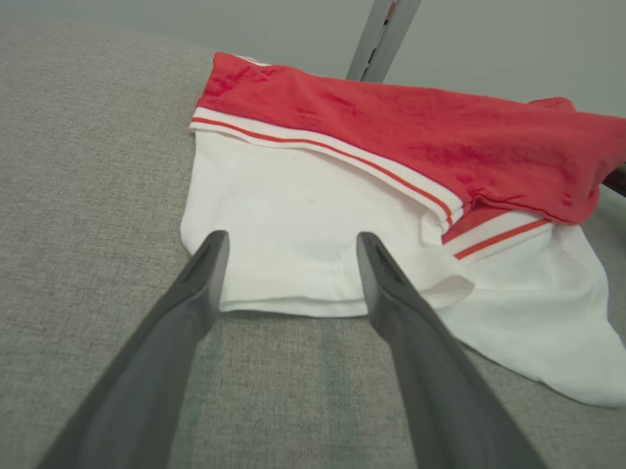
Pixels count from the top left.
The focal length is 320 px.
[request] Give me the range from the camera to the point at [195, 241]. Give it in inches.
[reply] 5.3 in.
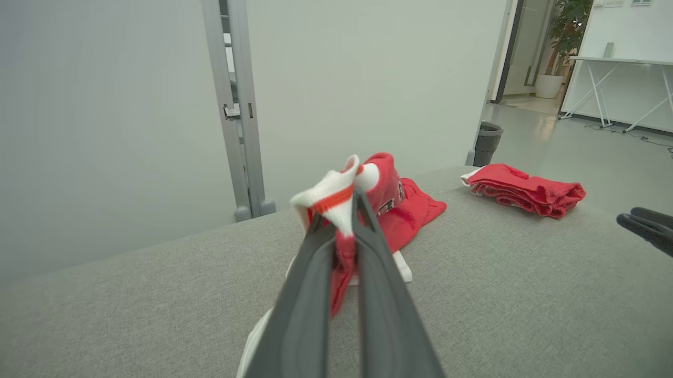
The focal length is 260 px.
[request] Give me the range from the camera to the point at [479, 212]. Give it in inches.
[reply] 16.3 in.
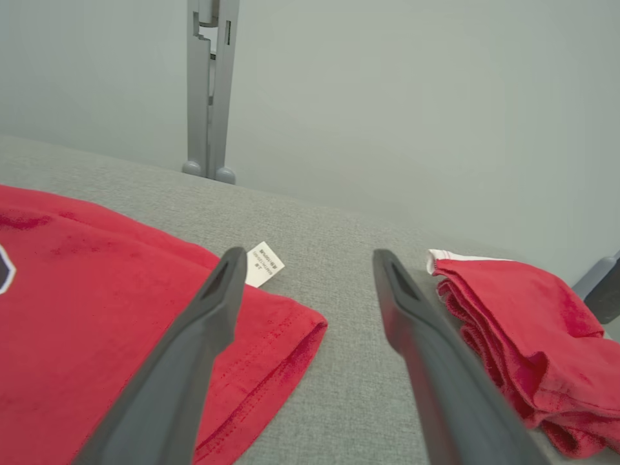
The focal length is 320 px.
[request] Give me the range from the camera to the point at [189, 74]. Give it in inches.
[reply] 21.8 in.
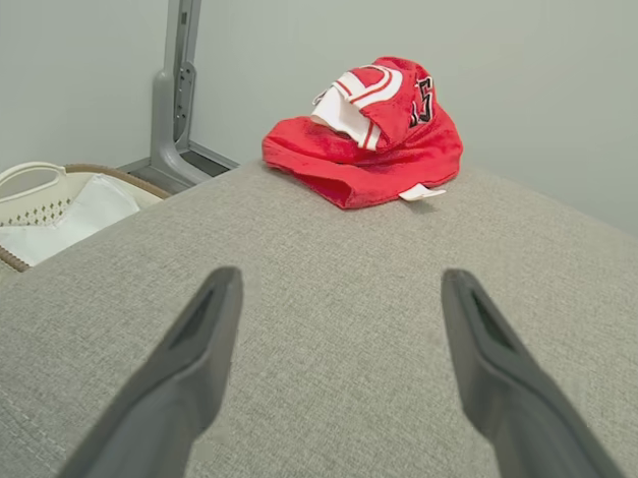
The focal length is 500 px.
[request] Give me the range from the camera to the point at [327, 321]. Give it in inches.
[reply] 10.8 in.
